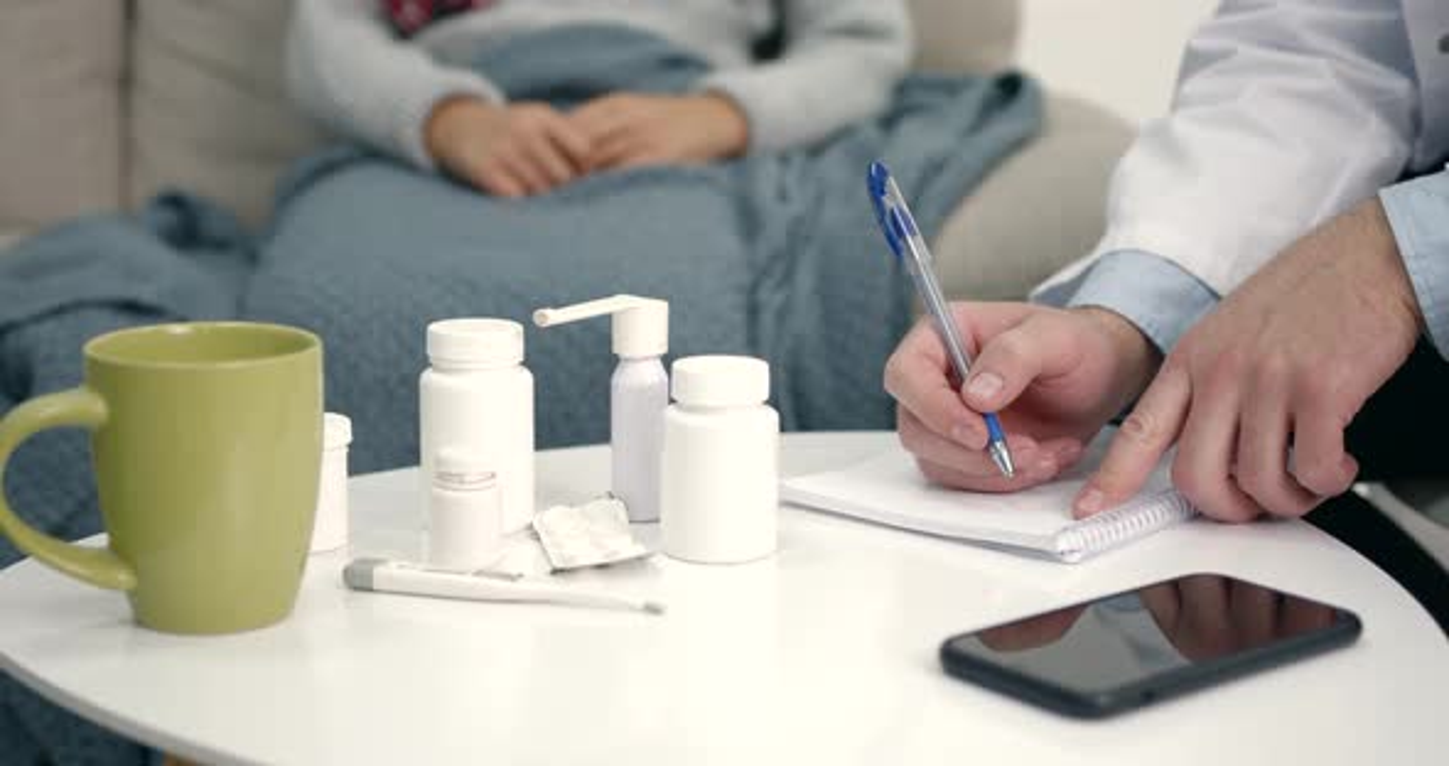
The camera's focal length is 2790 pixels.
Next: the nasal spray bottle at (x=632, y=391) or the black smartphone, which is closer to the camera?
The black smartphone.
Seen from the camera, which is farther off, the spot at (x=286, y=627) or the spot at (x=1305, y=153)?
The spot at (x=1305, y=153).
Camera distance of the spiral notebook? No need to be exact. Write numbers in words.
One hundred sixteen centimetres.
Are the camera and the blue ballpoint pen at (x=929, y=288) separated by more than 200 centimetres?
Nope.
What distance is there between the black smartphone at (x=1148, y=644) and the blue ballpoint pen at (x=929, y=288)? No need to be exact. Write numbers in words.
Twenty-two centimetres.
Tell me how far it is between the spiral notebook at (x=988, y=514) and the nasal spray bottle at (x=632, y=391). No need to be exact. Write numbers in words.
Sixteen centimetres.
Need depth of the spot at (x=1226, y=369) from the camera. No need to be exact. Write numbers in words.
One hundred sixteen centimetres.
Depth estimate for the spot at (x=1398, y=443), please. No need to be exact. Write numbers in words.
One hundred thirty-three centimetres.
